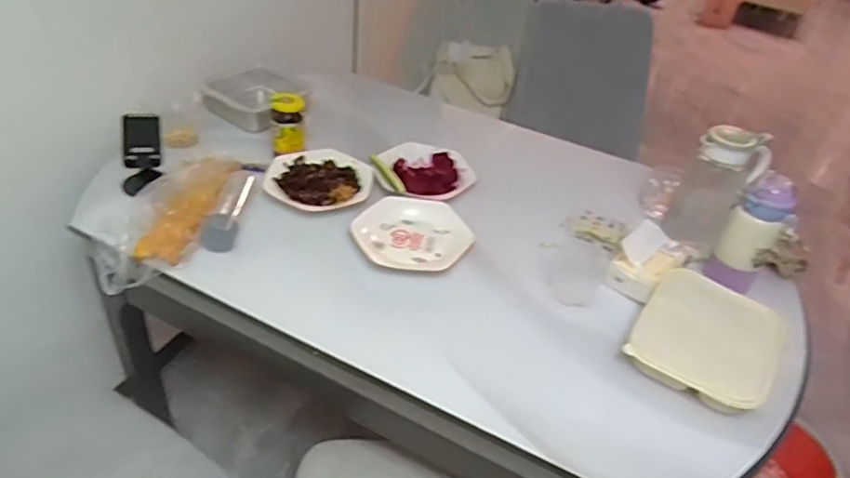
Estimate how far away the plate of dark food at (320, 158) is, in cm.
116.9
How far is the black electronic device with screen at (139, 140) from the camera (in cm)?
109.9
